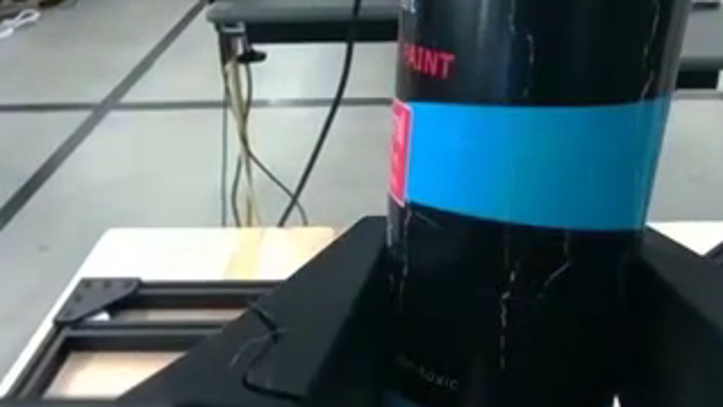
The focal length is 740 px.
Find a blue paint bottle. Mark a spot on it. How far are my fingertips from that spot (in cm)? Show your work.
Where the fingertips would meet: pixel (497, 242), depth: about 11.0 cm
Blue paint bottle: pixel (535, 130), depth: about 7.8 cm
Forward = object depth - fingertip depth = 7.8 - 11.0 = -3.2 cm
Right of the fingertips: about 0.1 cm
Down from the fingertips: about -1.7 cm
Distance = sqrt(forward^2 + right^2 + down^2) = sqrt((-3.2)^2 + 0.1^2 + (-1.7)^2) = 3.6 cm
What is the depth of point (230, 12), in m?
1.06
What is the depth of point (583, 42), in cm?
7.6
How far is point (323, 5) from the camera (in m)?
1.05
